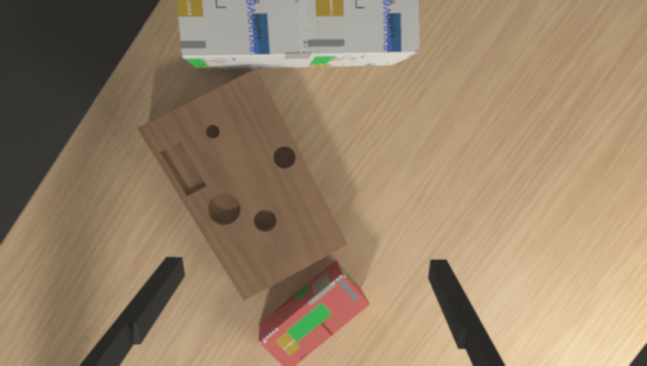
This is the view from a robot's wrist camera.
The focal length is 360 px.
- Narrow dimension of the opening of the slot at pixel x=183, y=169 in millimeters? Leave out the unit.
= 23
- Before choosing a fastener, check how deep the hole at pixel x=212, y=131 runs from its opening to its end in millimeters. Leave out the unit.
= 8
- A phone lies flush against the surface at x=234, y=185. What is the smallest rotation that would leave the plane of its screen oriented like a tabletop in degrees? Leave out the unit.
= 0
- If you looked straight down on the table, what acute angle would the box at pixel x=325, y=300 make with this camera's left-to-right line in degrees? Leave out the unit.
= 38
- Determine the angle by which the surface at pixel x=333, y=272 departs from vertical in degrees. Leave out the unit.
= 0
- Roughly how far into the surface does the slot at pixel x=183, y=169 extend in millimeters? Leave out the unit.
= 5
